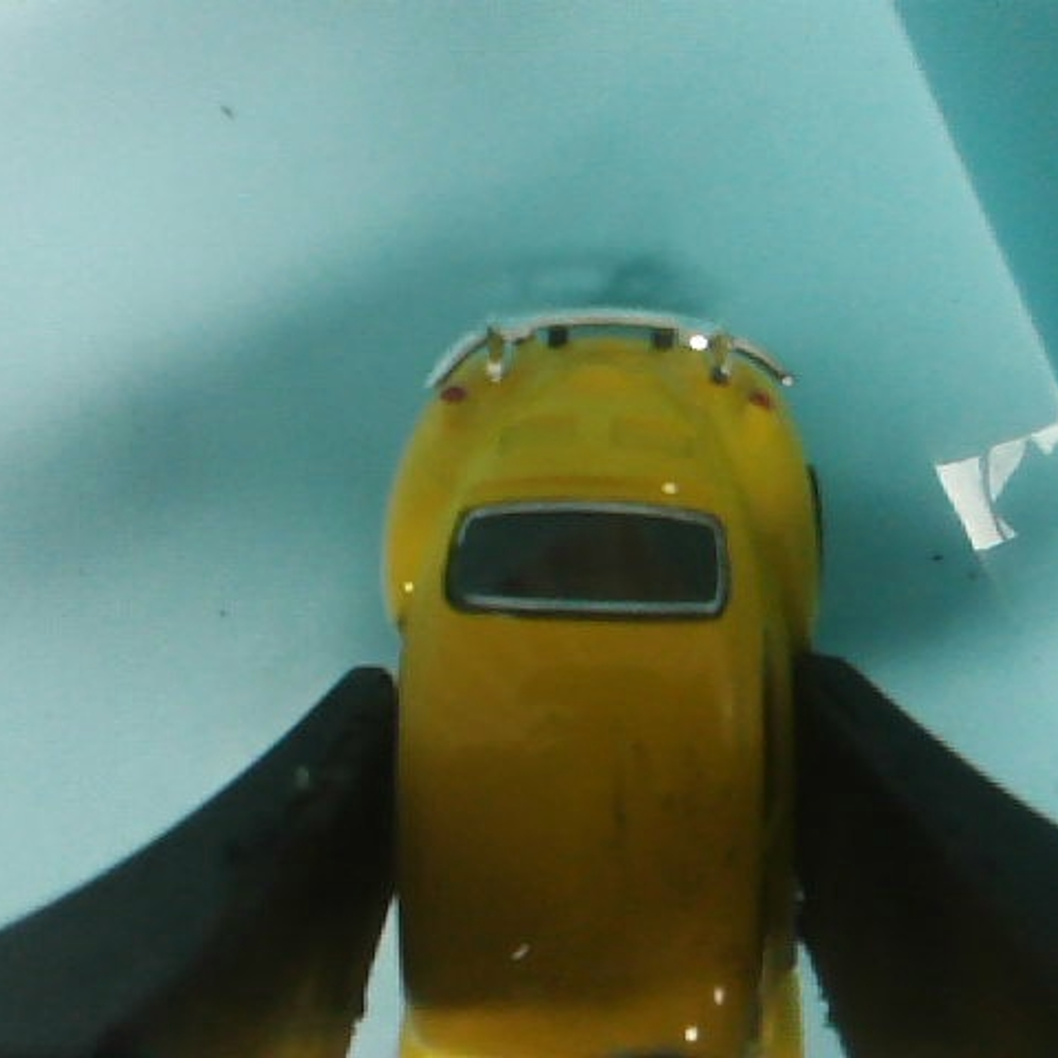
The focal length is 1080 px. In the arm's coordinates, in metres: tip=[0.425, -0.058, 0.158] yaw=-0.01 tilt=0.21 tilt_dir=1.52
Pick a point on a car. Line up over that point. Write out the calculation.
Car: pixel (602, 530)
Going straight down, the gripper lands at: (588, 794)
Offset right in the picture ≈ 0.000 m
Offset up in the picture ≈ 0.030 m
Picture right, in the arm's axes = (cos(yaw), sin(yaw)) = (cos(-0.01), sin(-0.01)) = (1.000, -0.010)
Picture up, in the arm's axes = (-sin(yaw), cos(yaw)) = (0.010, 1.000)
Move = offset right · picture right + offset up · picture up = 0.000 · (1.000, -0.010) + 0.030 · (0.010, 1.000) = (0.000, 0.030) m
Goal = tip + move = (0.425, -0.058) + (0.000, 0.030) = (0.425, -0.028) m
Distance to move = √(0.000² + 0.030²) = 0.030 m
Lined up already (within 0.02 m)? 0.030 ≥ 0.02, so no
